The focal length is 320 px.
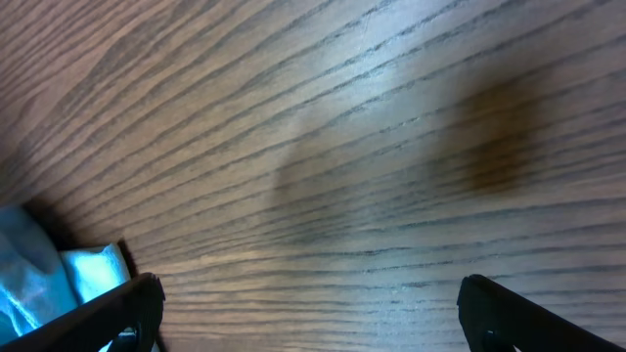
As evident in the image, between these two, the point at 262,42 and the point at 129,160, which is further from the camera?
the point at 129,160

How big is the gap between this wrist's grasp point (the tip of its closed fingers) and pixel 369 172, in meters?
0.057

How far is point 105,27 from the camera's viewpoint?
154mm

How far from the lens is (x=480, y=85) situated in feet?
0.356

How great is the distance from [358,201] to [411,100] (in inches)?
1.85

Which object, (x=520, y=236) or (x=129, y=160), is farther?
(x=129, y=160)

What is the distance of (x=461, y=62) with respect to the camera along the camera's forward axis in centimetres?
10.9

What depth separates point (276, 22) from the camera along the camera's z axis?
0.412ft

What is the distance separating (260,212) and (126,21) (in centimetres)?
11.1

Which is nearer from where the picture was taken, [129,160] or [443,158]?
[443,158]

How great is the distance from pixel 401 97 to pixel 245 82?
66 mm

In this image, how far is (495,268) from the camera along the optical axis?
0.412 feet

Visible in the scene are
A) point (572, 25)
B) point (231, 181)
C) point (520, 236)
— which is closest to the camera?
point (572, 25)

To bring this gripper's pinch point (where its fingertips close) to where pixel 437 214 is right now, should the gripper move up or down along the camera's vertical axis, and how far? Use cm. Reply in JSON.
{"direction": "up", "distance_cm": 1.9}

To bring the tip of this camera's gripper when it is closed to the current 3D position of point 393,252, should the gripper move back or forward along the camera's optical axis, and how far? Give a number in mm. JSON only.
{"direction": "forward", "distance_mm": 44}

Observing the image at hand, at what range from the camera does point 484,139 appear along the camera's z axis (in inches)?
4.46

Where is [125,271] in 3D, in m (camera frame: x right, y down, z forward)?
(-0.114, 0.060, 0.195)

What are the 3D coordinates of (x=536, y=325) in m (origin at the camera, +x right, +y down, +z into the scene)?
(0.046, 0.031, 0.064)

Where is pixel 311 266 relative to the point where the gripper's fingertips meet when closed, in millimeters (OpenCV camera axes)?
(1, 10, 60)

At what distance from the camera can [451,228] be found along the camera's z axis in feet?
0.416

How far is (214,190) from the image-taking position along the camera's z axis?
16.1 cm

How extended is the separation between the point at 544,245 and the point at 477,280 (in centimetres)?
5.1

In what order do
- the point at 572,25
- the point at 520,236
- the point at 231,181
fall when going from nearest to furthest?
the point at 572,25, the point at 520,236, the point at 231,181

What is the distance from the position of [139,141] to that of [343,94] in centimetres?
11.4

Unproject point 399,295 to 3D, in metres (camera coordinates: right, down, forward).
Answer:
(0.041, 0.055, 0.144)

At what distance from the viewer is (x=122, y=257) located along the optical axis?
0.639ft

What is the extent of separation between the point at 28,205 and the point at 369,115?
246mm
